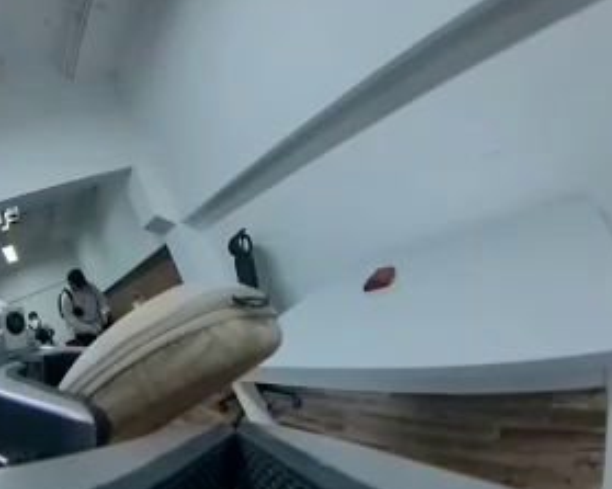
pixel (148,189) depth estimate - 2.49 metres
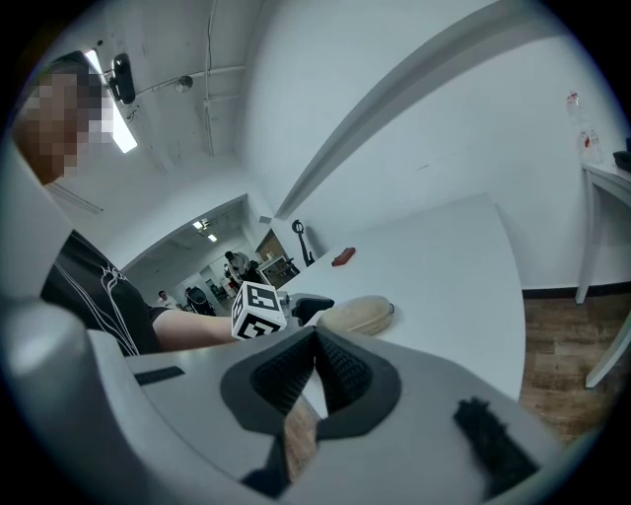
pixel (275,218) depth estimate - 2.50 metres
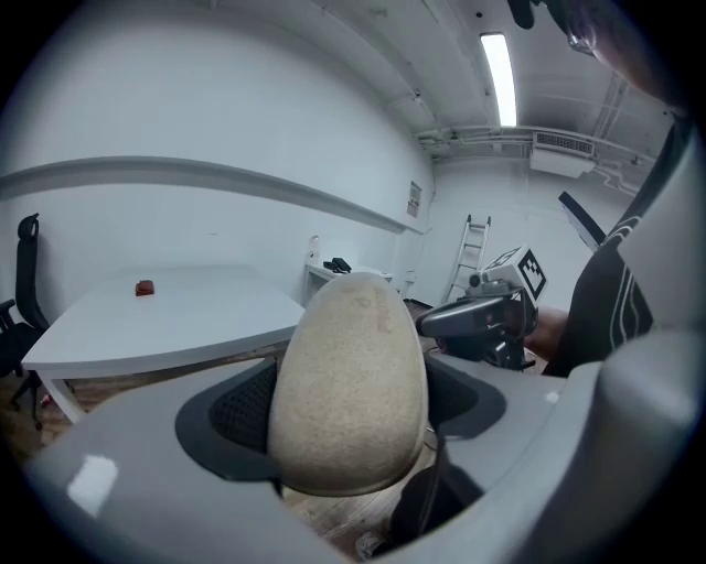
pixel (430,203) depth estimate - 2.98 metres
